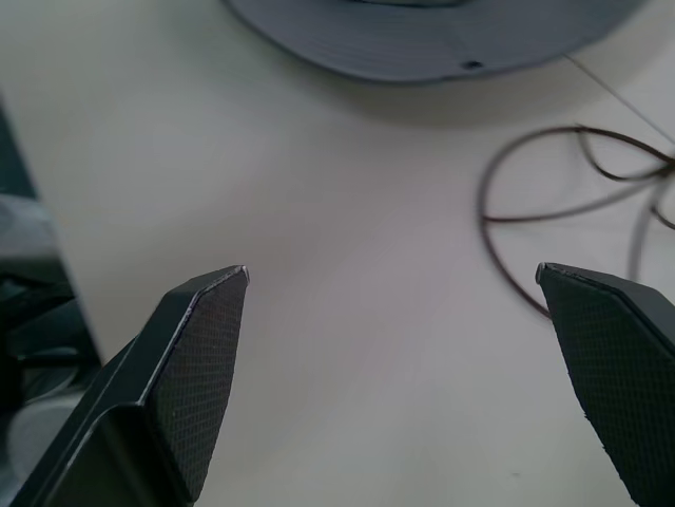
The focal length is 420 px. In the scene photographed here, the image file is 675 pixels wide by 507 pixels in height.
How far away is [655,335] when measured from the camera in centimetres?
6.4

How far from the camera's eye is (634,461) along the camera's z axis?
0.224ft

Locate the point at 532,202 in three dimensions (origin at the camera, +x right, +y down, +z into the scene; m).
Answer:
(0.107, -0.027, 0.222)

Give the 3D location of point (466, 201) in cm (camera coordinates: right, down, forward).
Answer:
(7.2, -2.8, 22.2)

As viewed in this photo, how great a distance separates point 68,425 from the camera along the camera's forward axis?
54 millimetres

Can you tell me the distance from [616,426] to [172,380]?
0.248 feet

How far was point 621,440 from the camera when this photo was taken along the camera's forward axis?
0.234ft

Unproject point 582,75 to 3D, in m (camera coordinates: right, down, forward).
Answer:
(0.159, -0.112, 0.260)

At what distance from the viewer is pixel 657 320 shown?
6.5 centimetres

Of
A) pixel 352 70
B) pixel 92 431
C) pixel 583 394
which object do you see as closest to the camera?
pixel 92 431

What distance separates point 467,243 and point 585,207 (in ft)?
0.23

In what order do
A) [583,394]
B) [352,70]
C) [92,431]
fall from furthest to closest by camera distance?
[352,70]
[583,394]
[92,431]

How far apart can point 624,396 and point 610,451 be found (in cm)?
1.2

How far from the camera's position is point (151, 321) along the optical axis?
0.07 m

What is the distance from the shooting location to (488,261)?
20.9 cm

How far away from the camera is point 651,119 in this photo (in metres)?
0.25

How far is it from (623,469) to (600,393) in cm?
1.3

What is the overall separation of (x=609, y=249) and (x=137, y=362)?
0.752 feet

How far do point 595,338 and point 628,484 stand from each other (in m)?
0.03

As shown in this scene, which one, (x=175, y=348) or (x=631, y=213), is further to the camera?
(x=631, y=213)

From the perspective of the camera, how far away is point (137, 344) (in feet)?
0.21
